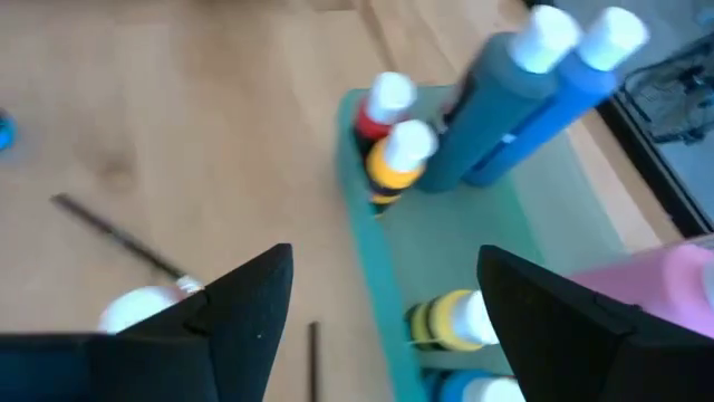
Input: Taking the teal tray seen at (537,216) as the reference, is the blue bottle seen at (507,85) farther or closer from the camera's point of view?
Output: closer
Input: is the pink bottle seen at (661,280) left or right of the blue bottle seen at (507,85) in this picture?
Output: right
Input: Camera-relative depth: does the teal tray seen at (537,216) move closer or farther to get to the pink bottle seen at (661,280)?
Output: closer
Input: Assume the teal tray seen at (537,216) stays where it is. Does the gripper need to move right to align with it?
Output: yes
Input: With respect to the picture, does the blue bottle seen at (507,85) head down or up to reach the teal tray seen at (537,216)?
Output: down
Input: which way does the blue bottle seen at (507,85) move in the image to get to the pink bottle seen at (661,280), up or down?
Output: down
